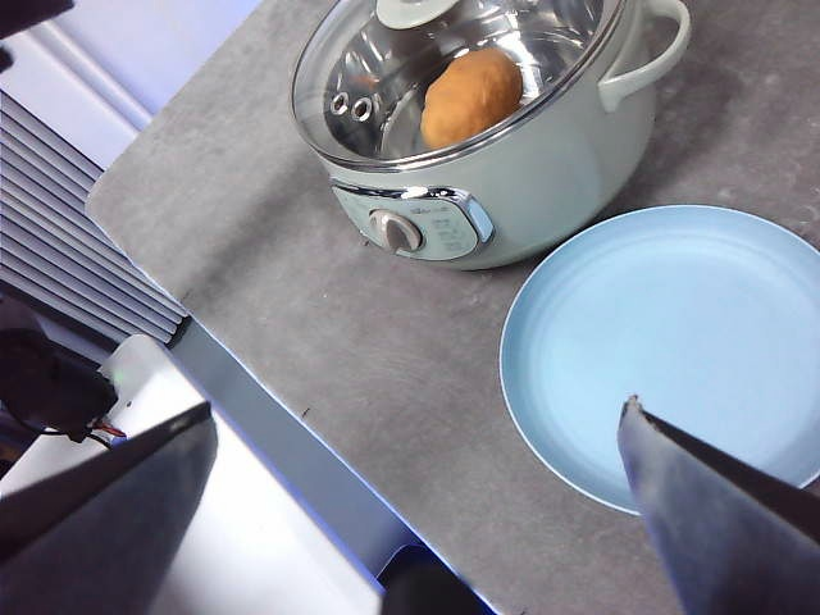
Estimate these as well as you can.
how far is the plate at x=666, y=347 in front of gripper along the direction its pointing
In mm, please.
approx. 213 mm
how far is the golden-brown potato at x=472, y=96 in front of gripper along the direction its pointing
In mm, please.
approx. 311 mm
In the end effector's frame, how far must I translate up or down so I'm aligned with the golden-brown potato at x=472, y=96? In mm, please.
up by 62 mm
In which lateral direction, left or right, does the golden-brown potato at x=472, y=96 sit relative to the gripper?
right
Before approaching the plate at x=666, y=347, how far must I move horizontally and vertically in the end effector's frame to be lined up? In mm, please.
right by 155 mm and down by 83 mm
